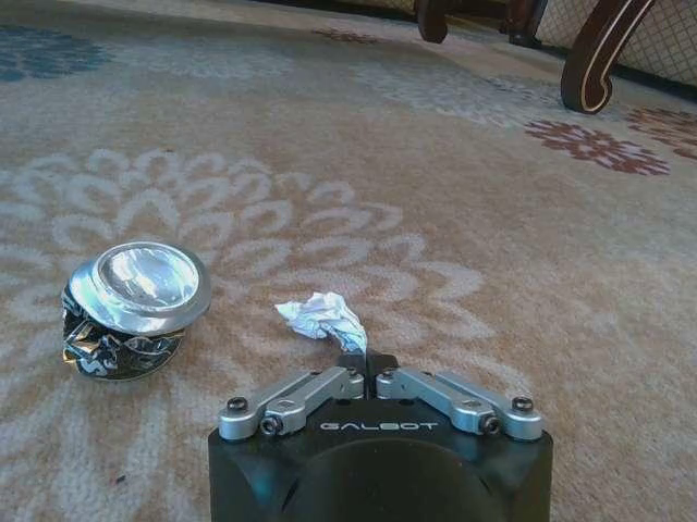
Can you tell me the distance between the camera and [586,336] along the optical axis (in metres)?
0.282

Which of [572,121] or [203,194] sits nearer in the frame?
[203,194]

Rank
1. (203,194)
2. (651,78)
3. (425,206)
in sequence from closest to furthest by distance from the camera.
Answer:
(203,194), (425,206), (651,78)

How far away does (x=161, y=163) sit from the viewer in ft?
1.311

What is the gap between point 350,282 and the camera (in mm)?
293

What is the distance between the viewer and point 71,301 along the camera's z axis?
0.642 ft

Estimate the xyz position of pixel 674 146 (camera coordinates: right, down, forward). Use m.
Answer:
(0.572, -0.204, 0.728)

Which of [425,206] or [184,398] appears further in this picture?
[425,206]

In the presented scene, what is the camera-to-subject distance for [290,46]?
3.165 ft

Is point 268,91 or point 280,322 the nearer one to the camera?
point 280,322

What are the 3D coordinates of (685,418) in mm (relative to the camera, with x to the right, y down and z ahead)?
(192, 87, 237)

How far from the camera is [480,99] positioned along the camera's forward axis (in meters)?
0.807

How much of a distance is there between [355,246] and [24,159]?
30.1 centimetres

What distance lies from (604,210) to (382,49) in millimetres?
842

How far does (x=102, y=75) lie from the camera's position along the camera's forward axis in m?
0.592

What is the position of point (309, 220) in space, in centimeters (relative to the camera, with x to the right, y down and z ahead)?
(-2.8, -3.6, 35.4)

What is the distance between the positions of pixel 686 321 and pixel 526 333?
14.1 cm

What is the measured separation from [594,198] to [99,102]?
0.591 metres

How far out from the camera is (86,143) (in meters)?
0.413

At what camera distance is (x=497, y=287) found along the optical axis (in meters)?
0.313

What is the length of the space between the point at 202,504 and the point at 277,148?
37.5 centimetres

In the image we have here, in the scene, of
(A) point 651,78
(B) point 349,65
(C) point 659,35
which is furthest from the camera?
(A) point 651,78

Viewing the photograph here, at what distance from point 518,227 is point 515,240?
0.027 m
